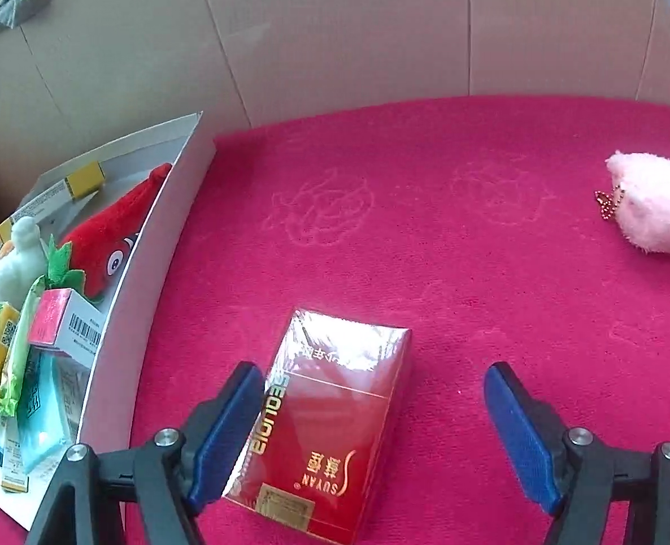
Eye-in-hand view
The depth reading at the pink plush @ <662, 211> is 11.6 cm.
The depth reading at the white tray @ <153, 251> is 18.7 cm.
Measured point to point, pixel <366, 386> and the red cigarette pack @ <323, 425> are 2.0 cm apart.
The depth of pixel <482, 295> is 15.4 cm.
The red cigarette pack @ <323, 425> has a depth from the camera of 11.1 cm.
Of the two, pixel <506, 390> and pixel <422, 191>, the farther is pixel <422, 191>.
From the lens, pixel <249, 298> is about 18.4 cm away.
